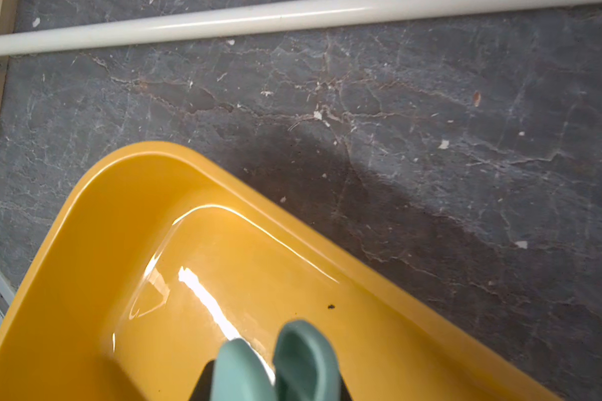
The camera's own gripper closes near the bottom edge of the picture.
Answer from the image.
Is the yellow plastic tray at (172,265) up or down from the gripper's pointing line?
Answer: Down.
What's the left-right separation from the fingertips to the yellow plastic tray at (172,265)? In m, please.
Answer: Left: 0.054 m.
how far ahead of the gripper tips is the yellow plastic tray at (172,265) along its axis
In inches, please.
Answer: About 3.9 in.
